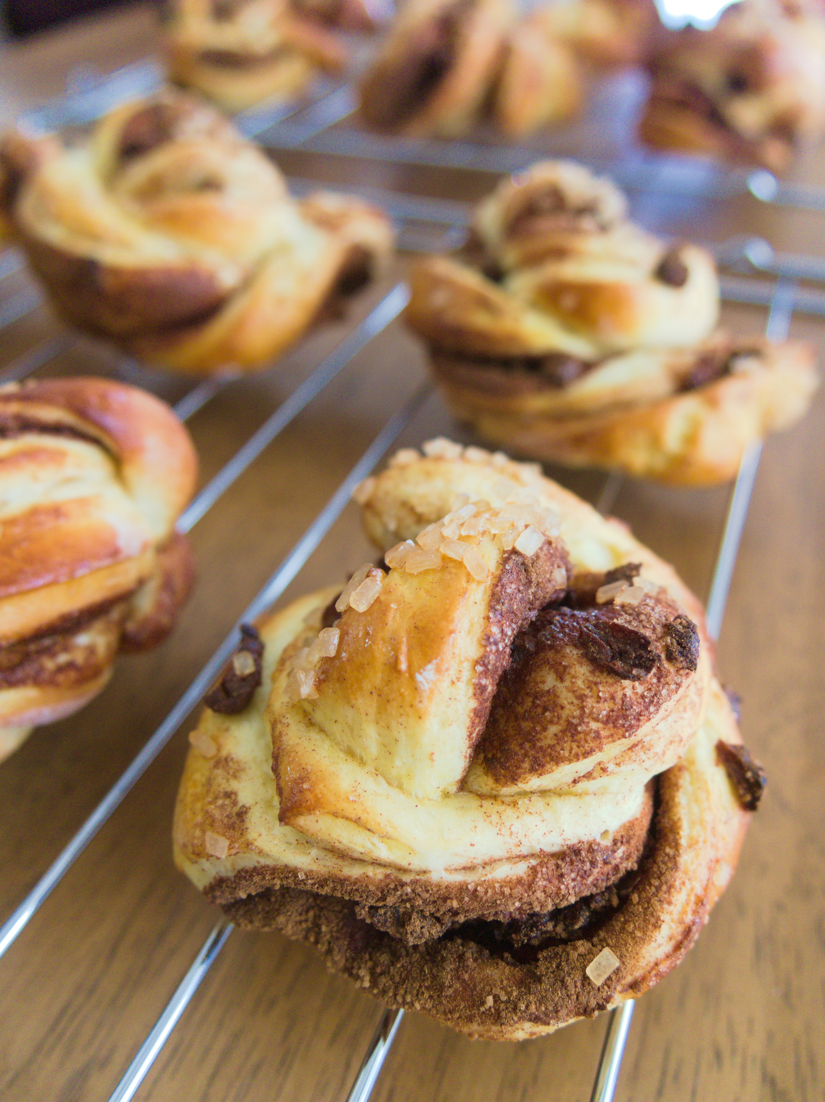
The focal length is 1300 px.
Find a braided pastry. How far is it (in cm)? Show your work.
Position in the image: (474, 757)
Endpoints: (394, 1004), (566, 493)
Span in the image = sqrt((566 - 394)^2 + (1004 - 493)^2) = 539 px
Actual span: about 7.7 cm
Distance = focal length * actual span / span in the image = 1300 * 7.7 / 539 = 18.6 cm
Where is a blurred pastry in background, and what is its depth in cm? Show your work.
Position in the image: (598, 339)
Endpoints: (430, 257), (776, 429)
Span in the image = sqrt((776 - 430)^2 + (429 - 257)^2) = 386 px
Actual span: about 8.3 cm
Distance = focal length * actual span / span in the image = 1300 * 8.3 / 386 = 28.0 cm
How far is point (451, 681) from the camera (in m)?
0.178
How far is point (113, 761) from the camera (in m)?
0.237
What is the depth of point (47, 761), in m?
0.237
